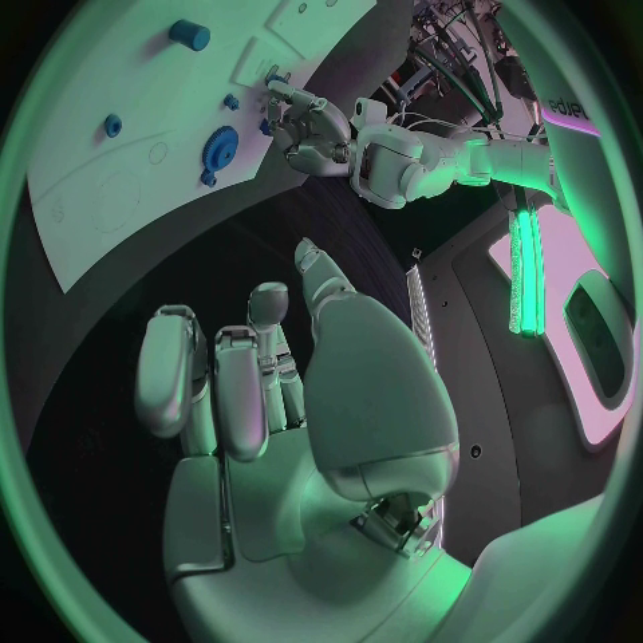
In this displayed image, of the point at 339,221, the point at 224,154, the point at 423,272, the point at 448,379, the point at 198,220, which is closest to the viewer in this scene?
the point at 224,154

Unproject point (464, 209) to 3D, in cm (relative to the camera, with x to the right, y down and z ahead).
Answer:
(243.8, -148.3, 216.9)

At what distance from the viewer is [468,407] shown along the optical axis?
1.035m

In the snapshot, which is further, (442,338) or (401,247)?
(401,247)

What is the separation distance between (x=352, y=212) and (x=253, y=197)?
2.073m

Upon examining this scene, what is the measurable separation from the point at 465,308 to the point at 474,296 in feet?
0.556

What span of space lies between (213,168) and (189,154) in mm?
47

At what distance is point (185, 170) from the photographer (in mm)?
172

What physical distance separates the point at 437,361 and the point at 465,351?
0.282 m

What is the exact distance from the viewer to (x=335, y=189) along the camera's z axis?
2.112m

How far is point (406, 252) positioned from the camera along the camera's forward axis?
9.166 feet

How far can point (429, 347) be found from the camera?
1635 mm

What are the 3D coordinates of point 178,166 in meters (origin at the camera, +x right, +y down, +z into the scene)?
(-0.175, -0.158, 0.156)

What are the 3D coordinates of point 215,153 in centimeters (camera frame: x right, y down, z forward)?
(-14.1, -18.7, 18.4)

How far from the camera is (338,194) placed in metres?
2.106

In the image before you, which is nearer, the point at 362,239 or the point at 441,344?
the point at 441,344

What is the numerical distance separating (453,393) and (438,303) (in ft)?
3.378

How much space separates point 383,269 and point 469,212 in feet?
6.295

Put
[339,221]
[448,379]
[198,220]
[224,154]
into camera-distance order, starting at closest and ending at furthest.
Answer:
[224,154] < [198,220] < [448,379] < [339,221]

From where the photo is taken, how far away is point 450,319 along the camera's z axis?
163.0 centimetres

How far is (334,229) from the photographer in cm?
166.4

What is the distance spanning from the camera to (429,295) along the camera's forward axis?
2.120 meters

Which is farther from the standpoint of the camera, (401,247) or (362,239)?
(401,247)
